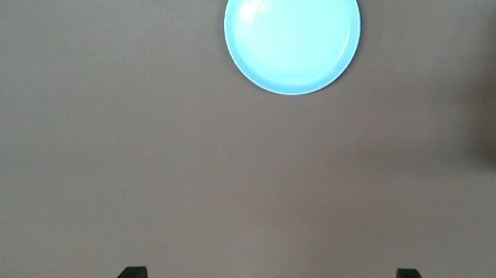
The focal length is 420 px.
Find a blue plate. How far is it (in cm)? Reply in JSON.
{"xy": [292, 10], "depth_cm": 57.4}
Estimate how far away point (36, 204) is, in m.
0.661
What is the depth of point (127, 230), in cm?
66.6
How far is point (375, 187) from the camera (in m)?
0.636
